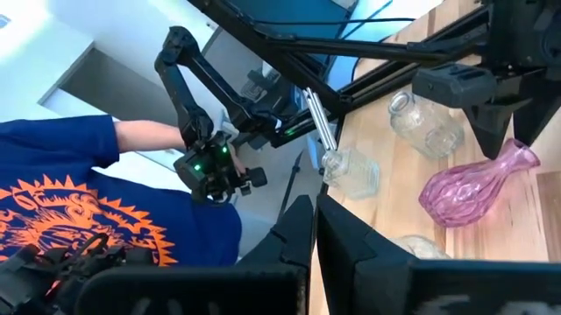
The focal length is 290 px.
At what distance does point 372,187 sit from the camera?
1.452ft

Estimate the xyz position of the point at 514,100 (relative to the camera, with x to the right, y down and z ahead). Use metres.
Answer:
(0.182, -0.046, 0.223)

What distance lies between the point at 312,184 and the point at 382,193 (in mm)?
1651

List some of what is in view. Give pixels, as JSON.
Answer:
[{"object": "blue shirt", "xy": [71, 218]}]

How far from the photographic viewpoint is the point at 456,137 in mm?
364

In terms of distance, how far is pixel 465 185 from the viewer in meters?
0.296

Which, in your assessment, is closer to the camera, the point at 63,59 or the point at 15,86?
the point at 15,86

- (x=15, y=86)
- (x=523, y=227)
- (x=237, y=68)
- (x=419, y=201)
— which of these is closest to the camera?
(x=523, y=227)

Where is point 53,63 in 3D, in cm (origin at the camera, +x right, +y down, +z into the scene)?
(-229.6, -93.6, 278.7)

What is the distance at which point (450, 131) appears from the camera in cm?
36.1

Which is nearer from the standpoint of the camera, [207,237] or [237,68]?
[207,237]

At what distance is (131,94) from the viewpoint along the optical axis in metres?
3.077

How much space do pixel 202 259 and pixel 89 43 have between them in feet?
10.906

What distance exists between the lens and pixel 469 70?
0.215 metres

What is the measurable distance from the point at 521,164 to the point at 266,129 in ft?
1.972

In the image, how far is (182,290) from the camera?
1.38 inches

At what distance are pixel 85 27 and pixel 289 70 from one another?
3369mm

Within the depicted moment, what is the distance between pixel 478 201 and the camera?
0.293 meters
